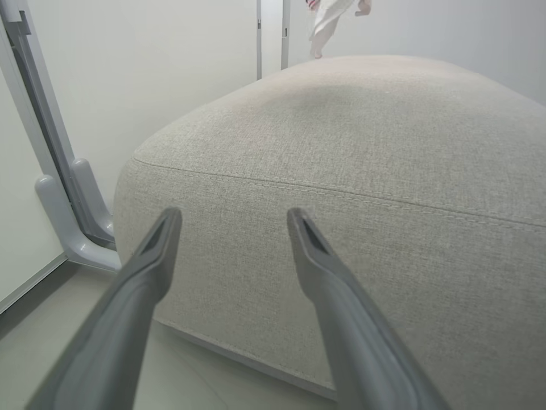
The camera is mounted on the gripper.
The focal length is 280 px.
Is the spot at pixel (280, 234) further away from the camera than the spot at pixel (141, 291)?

Yes.

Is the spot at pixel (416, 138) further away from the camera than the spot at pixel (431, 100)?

No.

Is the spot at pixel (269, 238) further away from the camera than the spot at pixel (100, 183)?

No.

